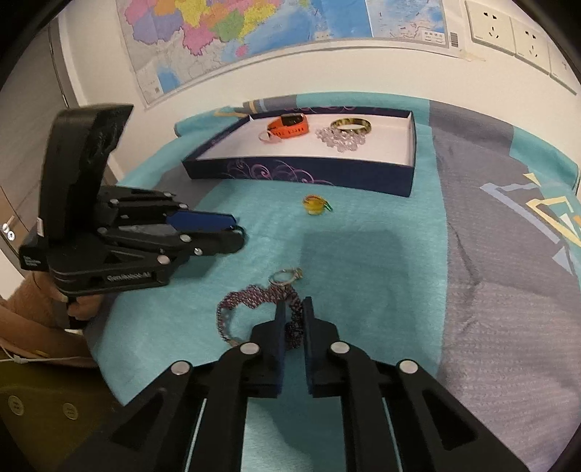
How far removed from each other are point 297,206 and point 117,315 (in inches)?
7.89

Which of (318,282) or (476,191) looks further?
(476,191)

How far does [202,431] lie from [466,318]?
0.140 m

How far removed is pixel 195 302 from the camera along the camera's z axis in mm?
151

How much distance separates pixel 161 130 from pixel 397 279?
88.9cm

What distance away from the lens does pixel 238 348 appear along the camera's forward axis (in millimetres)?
77

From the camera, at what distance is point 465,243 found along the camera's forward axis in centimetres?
13.1

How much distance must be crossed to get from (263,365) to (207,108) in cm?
64.5

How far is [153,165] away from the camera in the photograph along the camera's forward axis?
1.353 ft

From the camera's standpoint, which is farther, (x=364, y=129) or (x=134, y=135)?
(x=134, y=135)

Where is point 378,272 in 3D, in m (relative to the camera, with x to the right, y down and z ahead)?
(0.055, 0.014, 0.136)

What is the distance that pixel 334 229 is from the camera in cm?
16.9

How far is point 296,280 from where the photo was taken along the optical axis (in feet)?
0.479

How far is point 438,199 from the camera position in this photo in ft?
0.546

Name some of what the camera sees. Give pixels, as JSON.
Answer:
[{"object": "purple beaded bracelet", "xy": [251, 301]}]

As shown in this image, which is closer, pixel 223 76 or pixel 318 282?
pixel 318 282

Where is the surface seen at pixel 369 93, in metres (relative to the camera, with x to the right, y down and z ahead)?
(0.138, -0.285, 0.310)

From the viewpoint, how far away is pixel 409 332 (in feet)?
0.347
